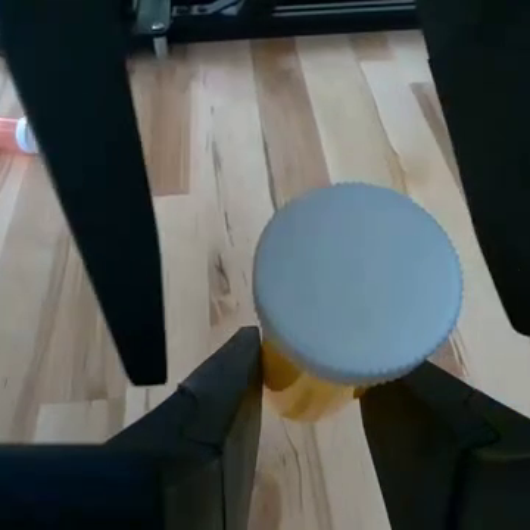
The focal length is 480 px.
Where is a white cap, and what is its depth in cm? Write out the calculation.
Position in the image: (357, 267)
Edges: (253, 284), (461, 284)
Size in the image = 461 - 253 = 208 px
True size ≈ 2.8 cm
Depth = focal length * true size / size in the image = 480 * 2.8 / 208 = 6.5 cm
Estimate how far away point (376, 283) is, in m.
0.064
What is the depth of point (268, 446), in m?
0.229
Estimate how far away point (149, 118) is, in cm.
38.2
